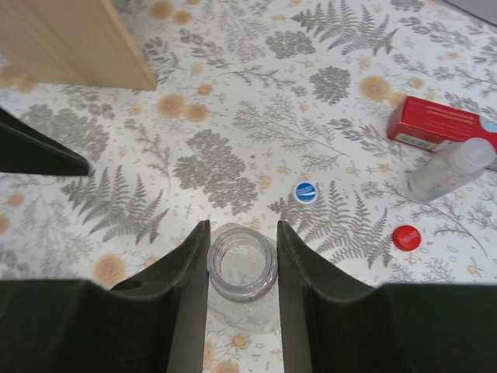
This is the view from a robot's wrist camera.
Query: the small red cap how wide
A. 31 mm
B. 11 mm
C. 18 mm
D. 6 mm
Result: A
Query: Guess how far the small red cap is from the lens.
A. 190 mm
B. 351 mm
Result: B
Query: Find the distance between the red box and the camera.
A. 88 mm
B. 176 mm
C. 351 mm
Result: C
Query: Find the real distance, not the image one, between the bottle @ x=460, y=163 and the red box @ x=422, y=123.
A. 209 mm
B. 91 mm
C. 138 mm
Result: B
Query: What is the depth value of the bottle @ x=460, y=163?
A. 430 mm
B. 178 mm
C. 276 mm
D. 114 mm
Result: C
